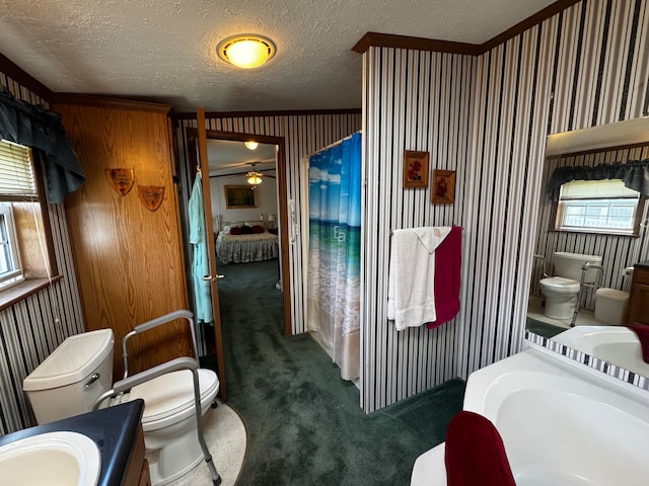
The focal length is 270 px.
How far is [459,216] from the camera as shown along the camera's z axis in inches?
71.8

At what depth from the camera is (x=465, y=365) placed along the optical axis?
2000 millimetres

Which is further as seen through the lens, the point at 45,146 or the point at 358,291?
the point at 358,291

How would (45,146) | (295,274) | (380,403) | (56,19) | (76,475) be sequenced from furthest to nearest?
(295,274) > (380,403) > (45,146) > (56,19) > (76,475)

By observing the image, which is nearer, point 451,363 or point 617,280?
point 617,280

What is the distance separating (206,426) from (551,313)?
7.06ft

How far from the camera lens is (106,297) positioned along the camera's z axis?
1.82m

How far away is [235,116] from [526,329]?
271 cm

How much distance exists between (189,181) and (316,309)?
174 cm

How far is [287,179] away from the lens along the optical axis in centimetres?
268

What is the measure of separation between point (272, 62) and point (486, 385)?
204 cm

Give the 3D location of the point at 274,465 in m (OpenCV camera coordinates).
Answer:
(-0.27, 1.22, 1.49)

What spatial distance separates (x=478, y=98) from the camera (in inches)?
66.5

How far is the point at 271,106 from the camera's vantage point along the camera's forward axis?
7.78 ft

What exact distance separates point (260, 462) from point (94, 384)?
0.95m

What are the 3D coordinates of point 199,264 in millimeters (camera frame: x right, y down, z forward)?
(-990, 172, 2145)

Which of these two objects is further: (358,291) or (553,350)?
(358,291)

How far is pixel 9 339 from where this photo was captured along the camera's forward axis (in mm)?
1223

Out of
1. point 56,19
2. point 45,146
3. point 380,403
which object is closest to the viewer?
point 56,19

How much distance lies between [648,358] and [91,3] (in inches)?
104

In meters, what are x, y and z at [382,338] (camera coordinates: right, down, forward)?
(0.37, 0.61, 1.74)

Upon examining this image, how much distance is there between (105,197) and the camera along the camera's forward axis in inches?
68.7

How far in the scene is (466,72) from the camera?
1.66 m
